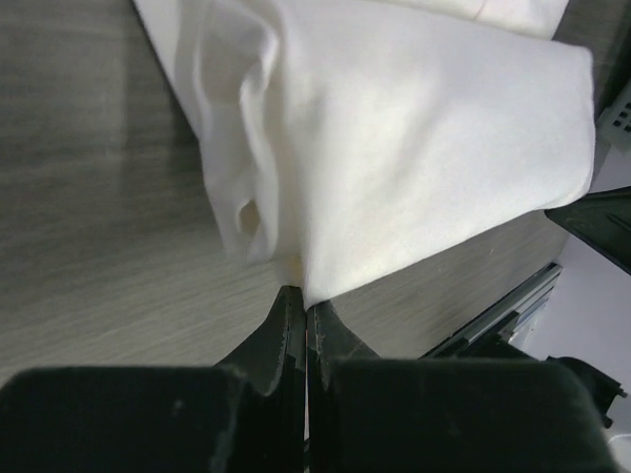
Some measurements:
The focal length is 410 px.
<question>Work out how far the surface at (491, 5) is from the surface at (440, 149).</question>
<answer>approximately 0.103m</answer>
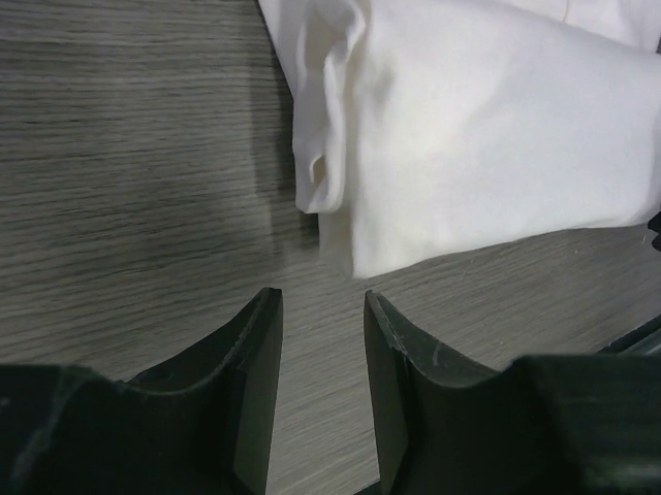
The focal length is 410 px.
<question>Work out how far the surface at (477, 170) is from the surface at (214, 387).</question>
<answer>approximately 0.146m</answer>
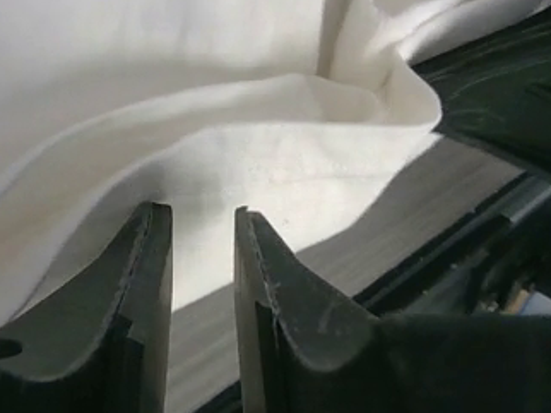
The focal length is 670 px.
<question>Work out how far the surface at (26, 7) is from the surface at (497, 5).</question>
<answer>approximately 0.144m</answer>
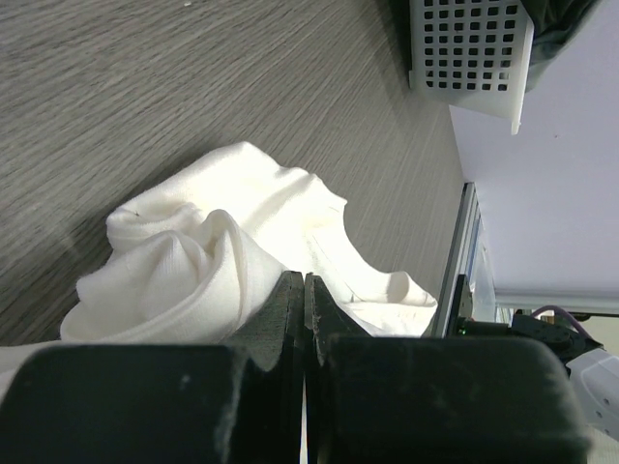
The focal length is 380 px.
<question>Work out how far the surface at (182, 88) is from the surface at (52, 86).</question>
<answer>approximately 0.050m</answer>
